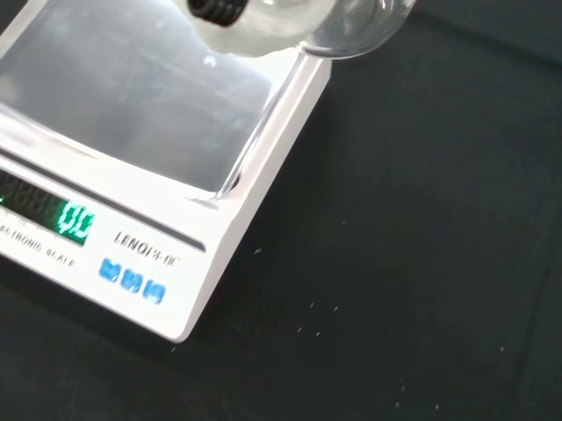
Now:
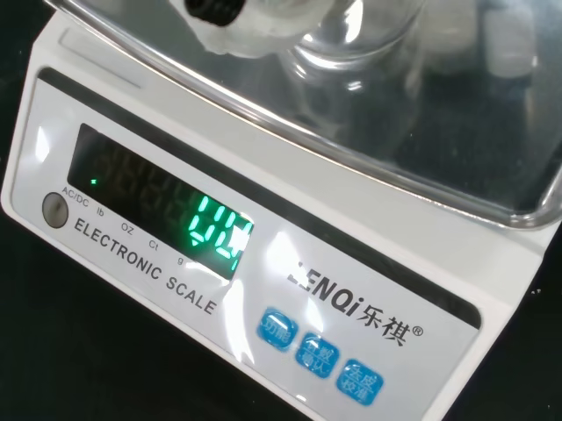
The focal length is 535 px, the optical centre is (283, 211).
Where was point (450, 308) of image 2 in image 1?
[192, 245]
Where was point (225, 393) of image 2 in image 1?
[83, 320]
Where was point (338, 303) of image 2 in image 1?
[140, 250]
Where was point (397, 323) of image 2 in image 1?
[169, 256]
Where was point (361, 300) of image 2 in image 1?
[151, 247]
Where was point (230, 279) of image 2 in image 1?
[83, 246]
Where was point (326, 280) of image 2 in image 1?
[134, 239]
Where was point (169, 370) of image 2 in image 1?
[47, 311]
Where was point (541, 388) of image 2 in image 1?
[257, 297]
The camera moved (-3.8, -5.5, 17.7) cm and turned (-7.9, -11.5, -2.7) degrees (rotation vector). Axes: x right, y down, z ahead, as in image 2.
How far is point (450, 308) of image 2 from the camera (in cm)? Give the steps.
Same point in image 1: (192, 245)
Lens distortion: small
Without the rotation = (192, 245) rotated by (7.9, 11.5, 2.7) degrees = (301, 169)
Parallax in x = 301 − 450 = -149 px
Pixels from centre = 301 − 283 = 18 px
Depth = (focal length × move right − pixels from centre × move ahead) / parallax = (535 × (-3.8) − 18 × 17.7) / (-149) = (-2033 − 318.6) / (-149) = -2351.6 / (-149) = 15.8 cm
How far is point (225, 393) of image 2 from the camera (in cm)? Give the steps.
Same point in image 1: (83, 320)
Lens distortion: small
Without the rotation = (83, 320) rotated by (7.9, 11.5, 2.7) degrees = (198, 235)
Parallax in y = 235 − 393 = -158 px
Pixels from centre = 235 − 211 = 24 px
Depth = (focal length × move down − pixels from centre × move ahead) / parallax = (535 × (-5.5) − 24 × 17.7) / (-158) = (-2942.5 − 424.8) / (-158) = -3367.3 / (-158) = 21.3 cm
